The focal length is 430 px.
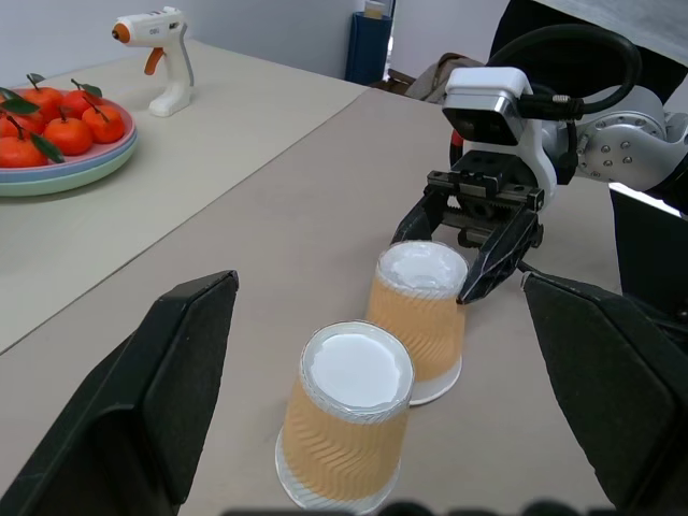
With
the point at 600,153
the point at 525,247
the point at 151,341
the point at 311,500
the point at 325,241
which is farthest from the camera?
the point at 325,241

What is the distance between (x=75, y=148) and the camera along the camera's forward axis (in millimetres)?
422

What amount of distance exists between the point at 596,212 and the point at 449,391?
1.094 ft

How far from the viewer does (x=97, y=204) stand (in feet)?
1.308

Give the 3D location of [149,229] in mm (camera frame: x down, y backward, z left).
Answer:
(-29, -379, 172)

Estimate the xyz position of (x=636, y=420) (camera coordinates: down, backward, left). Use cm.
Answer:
(2.5, -6.5, -4.6)

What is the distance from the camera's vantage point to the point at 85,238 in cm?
36.1

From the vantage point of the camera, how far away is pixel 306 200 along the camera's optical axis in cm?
44.2

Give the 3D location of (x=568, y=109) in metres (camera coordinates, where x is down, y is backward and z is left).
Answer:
(-0.088, -0.239, -0.130)

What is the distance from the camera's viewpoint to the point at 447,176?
0.977ft

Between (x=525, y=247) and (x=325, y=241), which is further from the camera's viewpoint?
(x=325, y=241)

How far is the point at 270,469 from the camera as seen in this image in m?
0.230

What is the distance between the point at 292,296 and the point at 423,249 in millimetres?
123

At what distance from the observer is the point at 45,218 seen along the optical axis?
14.77 inches

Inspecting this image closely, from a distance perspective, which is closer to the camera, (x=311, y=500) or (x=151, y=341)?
(x=151, y=341)

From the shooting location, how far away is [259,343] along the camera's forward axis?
296 mm

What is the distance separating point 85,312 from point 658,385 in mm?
334

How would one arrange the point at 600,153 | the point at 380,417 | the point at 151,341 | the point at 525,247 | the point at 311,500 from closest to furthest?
1. the point at 151,341
2. the point at 380,417
3. the point at 311,500
4. the point at 525,247
5. the point at 600,153

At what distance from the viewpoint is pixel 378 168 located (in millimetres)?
513

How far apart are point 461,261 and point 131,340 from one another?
8.23 inches

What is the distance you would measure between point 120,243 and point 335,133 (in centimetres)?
32.5

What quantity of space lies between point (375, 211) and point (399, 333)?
0.211 meters
